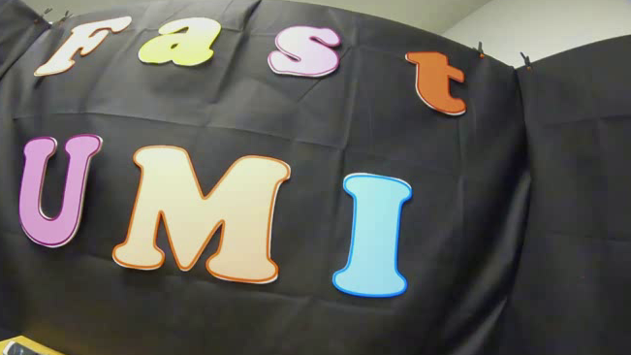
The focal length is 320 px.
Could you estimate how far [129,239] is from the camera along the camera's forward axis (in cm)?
56.3

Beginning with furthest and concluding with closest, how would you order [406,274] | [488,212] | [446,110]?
[446,110], [488,212], [406,274]

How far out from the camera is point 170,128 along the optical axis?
0.683 meters

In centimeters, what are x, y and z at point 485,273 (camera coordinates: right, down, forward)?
(45.1, 25.3, 69.0)

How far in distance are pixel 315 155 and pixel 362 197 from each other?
15.5 cm

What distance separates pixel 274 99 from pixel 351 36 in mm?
385

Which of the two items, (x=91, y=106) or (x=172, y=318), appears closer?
(x=172, y=318)

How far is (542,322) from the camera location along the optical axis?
1.812 feet

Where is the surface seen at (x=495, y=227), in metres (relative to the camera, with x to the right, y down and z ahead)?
(0.490, 0.122, 0.732)

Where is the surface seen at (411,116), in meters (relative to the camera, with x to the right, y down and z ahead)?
(0.258, -0.199, 0.812)

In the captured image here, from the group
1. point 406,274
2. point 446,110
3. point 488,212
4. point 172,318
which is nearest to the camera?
point 172,318

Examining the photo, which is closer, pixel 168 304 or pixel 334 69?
pixel 168 304

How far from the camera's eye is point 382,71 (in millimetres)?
858

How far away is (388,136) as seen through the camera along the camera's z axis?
2.562 ft

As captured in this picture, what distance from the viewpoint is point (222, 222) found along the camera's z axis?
62.6 centimetres

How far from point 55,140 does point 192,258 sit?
546 millimetres

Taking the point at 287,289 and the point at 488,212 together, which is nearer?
the point at 287,289

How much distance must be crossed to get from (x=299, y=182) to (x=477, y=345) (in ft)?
2.220

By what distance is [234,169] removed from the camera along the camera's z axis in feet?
2.215

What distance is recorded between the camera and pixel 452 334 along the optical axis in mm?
633

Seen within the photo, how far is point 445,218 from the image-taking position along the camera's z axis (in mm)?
708

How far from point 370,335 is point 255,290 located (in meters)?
0.280

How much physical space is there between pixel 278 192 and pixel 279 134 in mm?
165
